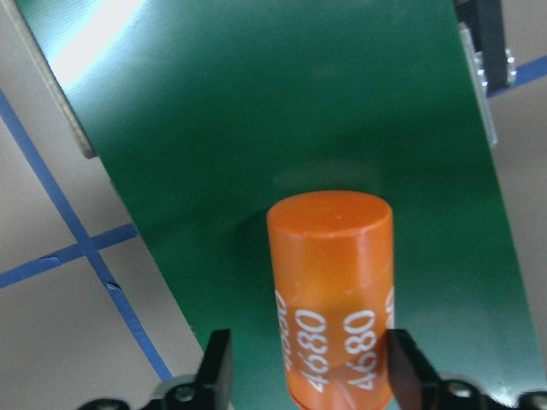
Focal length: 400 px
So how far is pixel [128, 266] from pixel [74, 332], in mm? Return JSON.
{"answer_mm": 75}
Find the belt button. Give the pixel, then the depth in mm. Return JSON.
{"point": null, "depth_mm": null}
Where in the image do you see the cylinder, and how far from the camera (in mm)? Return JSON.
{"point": [333, 282], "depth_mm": 132}
